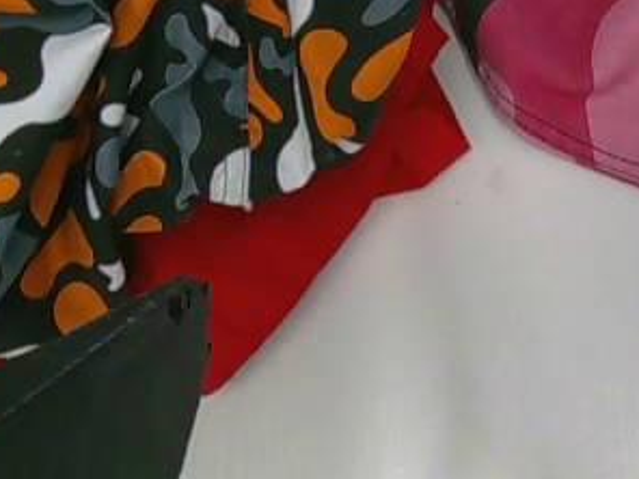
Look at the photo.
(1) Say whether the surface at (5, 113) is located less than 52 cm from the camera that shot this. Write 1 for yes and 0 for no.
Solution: 1
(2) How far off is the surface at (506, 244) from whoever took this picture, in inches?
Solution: Roughly 14.8 in.
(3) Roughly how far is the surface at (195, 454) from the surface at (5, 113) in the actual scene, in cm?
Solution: Roughly 17.9 cm.
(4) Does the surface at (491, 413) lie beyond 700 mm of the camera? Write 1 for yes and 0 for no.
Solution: 0
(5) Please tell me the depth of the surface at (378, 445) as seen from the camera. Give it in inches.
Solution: Roughly 14.5 in.
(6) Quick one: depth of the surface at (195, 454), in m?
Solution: Roughly 0.388 m.
